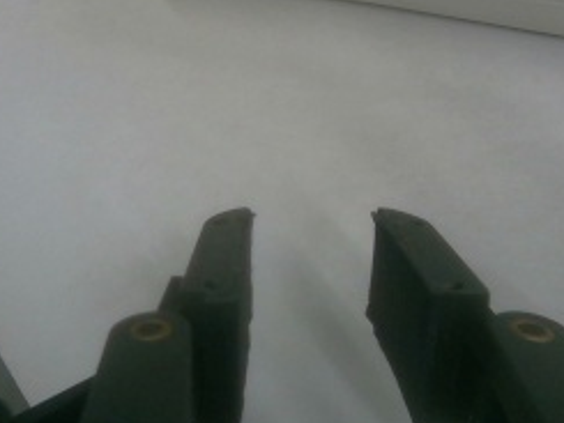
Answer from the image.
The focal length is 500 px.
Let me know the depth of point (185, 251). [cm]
14.2 centimeters
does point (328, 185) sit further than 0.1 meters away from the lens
Yes
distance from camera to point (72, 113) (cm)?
15.6 centimeters
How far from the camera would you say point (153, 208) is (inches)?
5.8 inches
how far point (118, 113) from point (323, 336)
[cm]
9.2 centimeters
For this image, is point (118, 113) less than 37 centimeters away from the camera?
Yes
